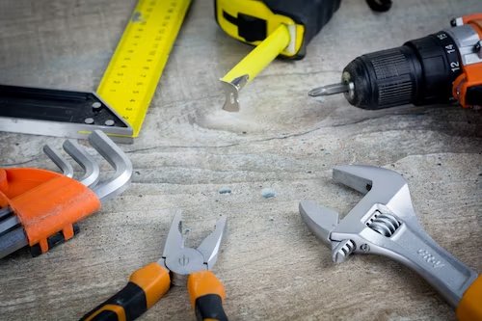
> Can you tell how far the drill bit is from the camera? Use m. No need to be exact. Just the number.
0.80
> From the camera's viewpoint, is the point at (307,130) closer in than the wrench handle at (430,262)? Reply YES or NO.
NO
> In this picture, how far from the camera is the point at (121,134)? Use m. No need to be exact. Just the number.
0.79
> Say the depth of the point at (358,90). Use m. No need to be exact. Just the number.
0.78
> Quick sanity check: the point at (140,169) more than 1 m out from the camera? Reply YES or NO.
NO
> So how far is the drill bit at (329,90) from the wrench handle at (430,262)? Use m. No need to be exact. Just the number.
0.18
